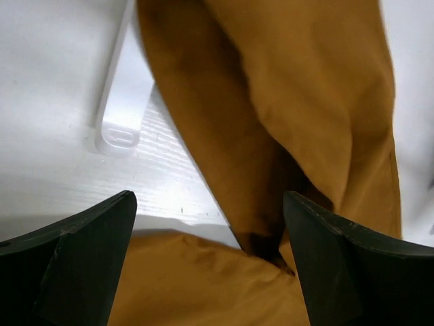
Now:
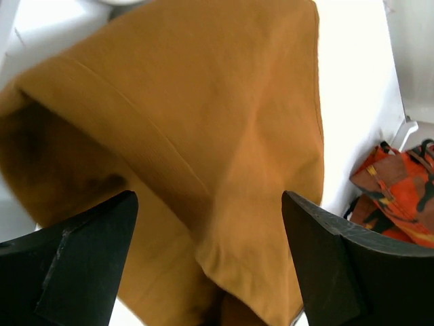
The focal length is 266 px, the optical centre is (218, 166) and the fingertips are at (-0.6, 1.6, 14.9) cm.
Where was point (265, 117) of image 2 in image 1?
[320, 31]
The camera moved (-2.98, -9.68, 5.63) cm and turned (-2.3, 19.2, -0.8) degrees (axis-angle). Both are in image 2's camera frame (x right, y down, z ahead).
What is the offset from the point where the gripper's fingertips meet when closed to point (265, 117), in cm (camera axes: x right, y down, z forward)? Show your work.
In image 1: (320, 31)
Lens distortion: small
Without the rotation = (320, 31) rotated by (2.3, -19.2, 0.8) degrees = (229, 28)
Shift in y = 28 - 117 = -89 px
Pixels from centre = 28 - 166 = -138 px
Depth = (focal length × move down - pixels from centre × move ahead) / shift = (266 × (-9.68) - (-138) × 5.63) / (-89) = (-2574.88 - (-776.94)) / (-89) = -1797.94 / (-89) = 20.2 cm
Right of the camera = (x - centre x) × depth / focal length = (265 - 218) × 20.2 / 266 = 3.6 cm
Down from the camera = (y - centre y) × depth / focal length = (117 - 166) × 20.2 / 266 = -3.7 cm
From the fingertips = (right, down, depth) - fingertips = (3.6, -3.7, 20.2) - (-0.6, 1.6, 14.9) = (4.2, -5.3, 5.3) cm
Would the fingertips close on that exact spot? no
